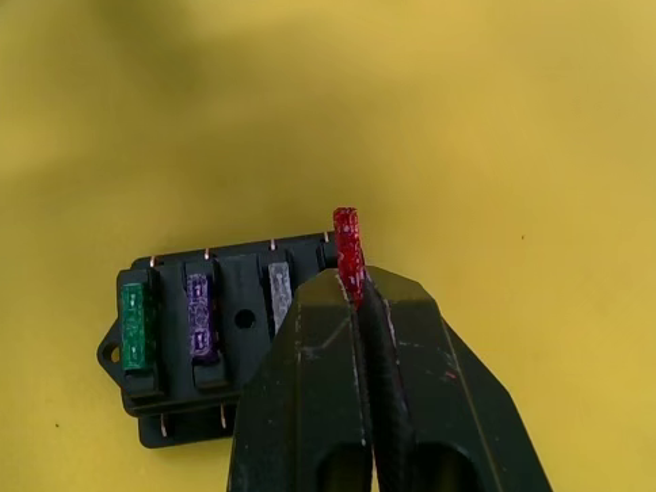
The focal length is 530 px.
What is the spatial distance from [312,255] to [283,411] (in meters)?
0.082

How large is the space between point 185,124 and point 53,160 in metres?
0.043

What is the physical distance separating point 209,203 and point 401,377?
0.111m

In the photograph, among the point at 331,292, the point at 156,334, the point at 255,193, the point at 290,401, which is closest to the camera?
the point at 290,401

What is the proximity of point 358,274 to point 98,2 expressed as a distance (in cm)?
15.7

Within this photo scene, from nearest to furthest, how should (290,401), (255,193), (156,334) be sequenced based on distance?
(290,401), (156,334), (255,193)

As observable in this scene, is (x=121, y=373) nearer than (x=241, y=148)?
Yes

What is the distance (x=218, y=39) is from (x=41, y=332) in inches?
4.37

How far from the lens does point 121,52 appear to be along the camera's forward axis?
17.8cm

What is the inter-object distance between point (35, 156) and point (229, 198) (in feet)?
0.208

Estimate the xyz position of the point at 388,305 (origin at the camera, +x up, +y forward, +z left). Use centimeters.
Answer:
(-0.9, 7.8, -0.9)

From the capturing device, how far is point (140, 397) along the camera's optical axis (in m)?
0.126

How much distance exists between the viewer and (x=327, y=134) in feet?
0.565

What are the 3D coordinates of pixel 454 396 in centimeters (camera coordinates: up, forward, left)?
(-1.8, 6.5, -1.5)

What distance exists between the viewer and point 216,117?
17.2cm

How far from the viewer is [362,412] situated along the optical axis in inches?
2.42

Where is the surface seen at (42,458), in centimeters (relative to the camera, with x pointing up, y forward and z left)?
(-5.6, 13.6, 7.5)

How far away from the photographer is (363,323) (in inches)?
3.24

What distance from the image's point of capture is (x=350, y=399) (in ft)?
0.205

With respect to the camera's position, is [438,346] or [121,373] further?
[121,373]

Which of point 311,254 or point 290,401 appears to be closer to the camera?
point 290,401

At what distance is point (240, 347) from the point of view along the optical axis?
131mm

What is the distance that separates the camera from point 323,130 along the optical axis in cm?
17.3
